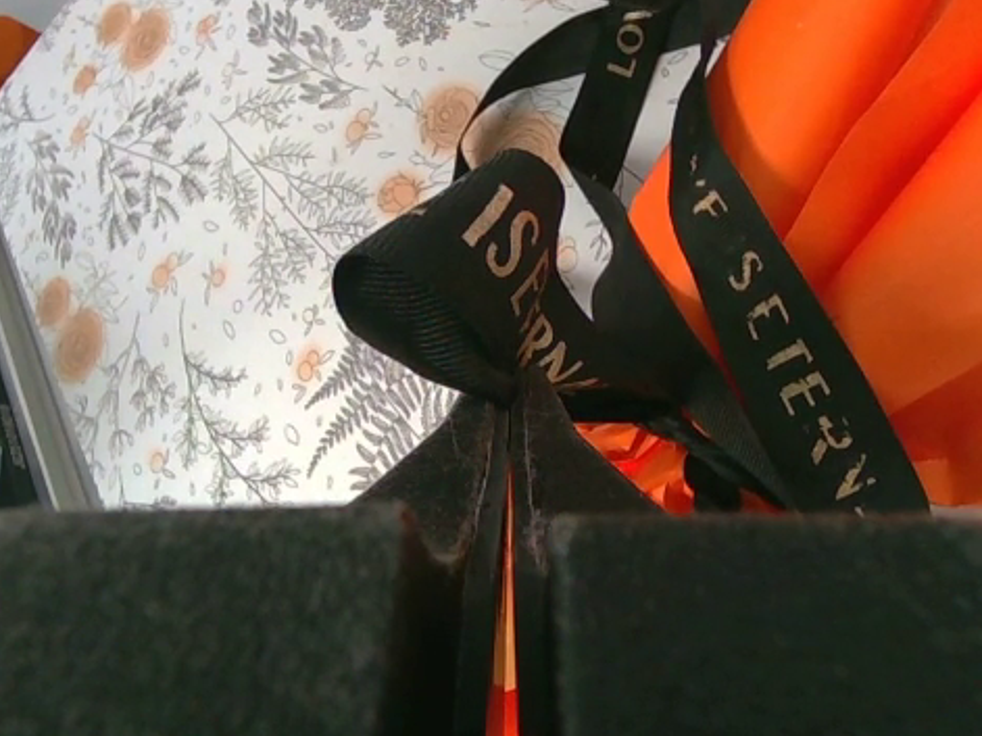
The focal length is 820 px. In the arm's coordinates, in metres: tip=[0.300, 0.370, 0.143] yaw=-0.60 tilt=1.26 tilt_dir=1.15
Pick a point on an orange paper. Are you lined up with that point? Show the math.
Orange paper: at (978, 92)
Going straight down, the gripper lands at: (513, 381)
Offset right in the image: about 0.085 m
Offset up in the image: about 0.058 m
Image right, in the arm's axes = (cos(yaw), sin(yaw)) = (cos(-0.60), sin(-0.60)) = (0.825, -0.565)
Image up, in the arm's axes = (-sin(yaw), cos(yaw)) = (0.565, 0.825)
Move = offset right * image right + offset up * image up = 0.085 * (0.825, -0.565) + 0.058 * (0.565, 0.825) = (0.103, 0.000) m
Goal = tip + move = (0.300, 0.370) + (0.103, 0.000) = (0.403, 0.370) m
Length of the move = sqrt(0.103^2 + 0.000^2) = 0.103 m
Lined up (within 0.02 m)? 0.103 >= 0.02, so no
